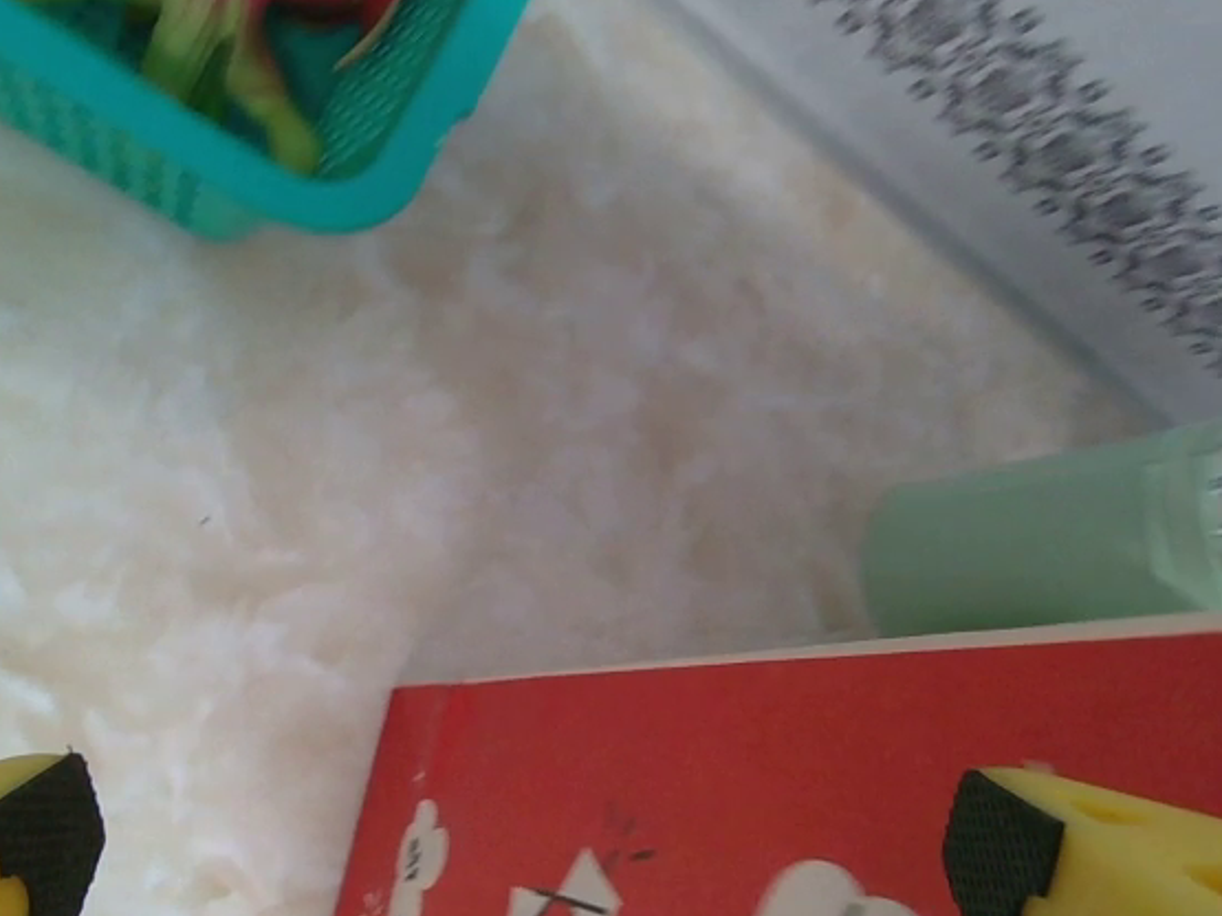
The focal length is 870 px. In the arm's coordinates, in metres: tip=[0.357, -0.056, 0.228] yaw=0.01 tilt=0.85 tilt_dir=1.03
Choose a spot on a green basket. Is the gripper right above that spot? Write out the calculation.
Green basket: pixel (53, 73)
Spot straight below the gripper: (174, 735)
Offset right in the picture ≈ -0.057 m
Offset up in the picture ≈ 0.151 m
Picture right, in the arm's axes = (cos(yaw), sin(yaw)) = (cos(0.01), sin(0.01)) = (1.000, 0.010)
Picture up, in the arm's axes = (-sin(yaw), cos(yaw)) = (-0.010, 1.000)
Move = offset right × picture right + offset up × picture up = -0.057 × (1.000, 0.010) + 0.151 × (-0.010, 1.000) = (-0.059, 0.150) m
Target = tip + move = (0.357, -0.056) + (-0.059, 0.150) = (0.298, 0.094) m
Length of the move = √((-0.059)² + 0.150²) = 0.161 m
Lined up (within 0.02 m)? 0.161 ≥ 0.02, so no
